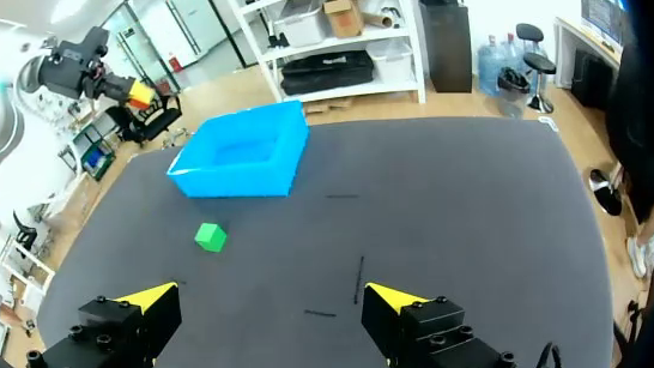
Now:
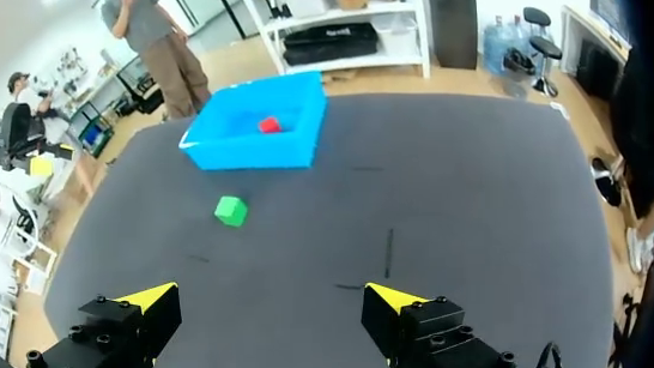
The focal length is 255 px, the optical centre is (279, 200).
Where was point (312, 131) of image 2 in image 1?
[291, 159]
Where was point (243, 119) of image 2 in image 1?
[230, 148]
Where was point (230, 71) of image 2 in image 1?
[231, 100]
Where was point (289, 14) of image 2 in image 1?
[286, 43]
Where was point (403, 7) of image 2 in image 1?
[397, 33]
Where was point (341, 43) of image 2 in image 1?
[338, 71]
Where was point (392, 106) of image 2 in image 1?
[373, 132]
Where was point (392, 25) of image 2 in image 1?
[387, 52]
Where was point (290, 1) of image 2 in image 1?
[287, 30]
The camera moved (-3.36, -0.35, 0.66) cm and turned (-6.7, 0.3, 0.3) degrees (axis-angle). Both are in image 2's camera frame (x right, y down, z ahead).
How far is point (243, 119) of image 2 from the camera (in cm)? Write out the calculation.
Match in image 1: (230, 148)
Lens distortion: small
Corrected for the turn = (230, 148) rotated by (6.7, -0.3, -0.3) degrees = (227, 116)
Parallax in x = 227 - 243 = -16 px
Pixels from centre = 227 - 279 = -52 px
Depth = (focal length * move right - pixels from centre * move ahead) / parallax = (255 * (-3.36) - (-52) * 0.66) / (-16) = (-856.8 - (-34.32)) / (-16) = -822.48 / (-16) = 51.4 cm
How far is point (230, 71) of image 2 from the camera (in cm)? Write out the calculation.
Match in image 1: (231, 100)
Lens distortion: too large to triangulate
Depth ~ 247.3 cm
